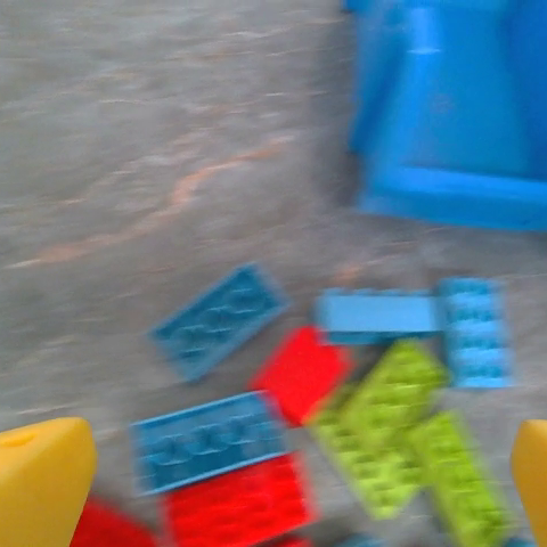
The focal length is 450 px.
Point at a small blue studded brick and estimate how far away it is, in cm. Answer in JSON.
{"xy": [475, 325], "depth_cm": 25.7}
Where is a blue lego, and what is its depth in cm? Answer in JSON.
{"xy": [235, 308], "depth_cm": 23.3}
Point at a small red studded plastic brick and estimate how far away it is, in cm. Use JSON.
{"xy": [103, 527], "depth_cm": 18.7}
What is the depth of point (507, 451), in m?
0.254
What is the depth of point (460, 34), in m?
0.369
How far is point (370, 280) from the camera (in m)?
0.276
